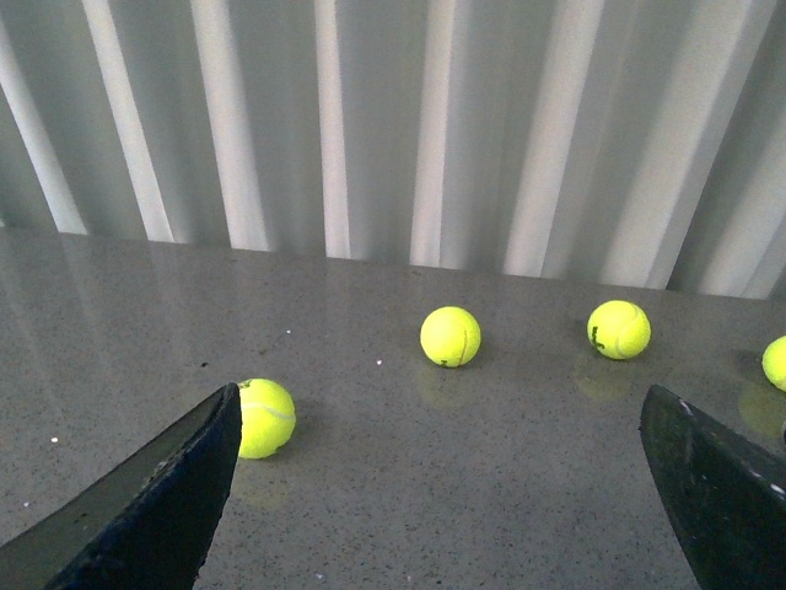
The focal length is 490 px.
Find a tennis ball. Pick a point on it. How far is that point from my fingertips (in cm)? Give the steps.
Where the fingertips would meet: pixel (435, 405), depth ≈ 10.2 cm
Tennis ball: pixel (618, 326), depth ≈ 55.4 cm
Ahead = object depth - fingertip depth = 55.4 - 10.2 = 45.2 cm
Right of the fingertips ≈ 24.7 cm
Down from the fingertips ≈ 0.6 cm
Total distance = √(ahead² + right² + down²) = √(45.2² + 24.7² + 0.6²) = 51.5 cm
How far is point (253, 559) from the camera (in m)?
0.35
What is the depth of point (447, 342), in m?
0.53
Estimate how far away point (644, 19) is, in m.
0.57
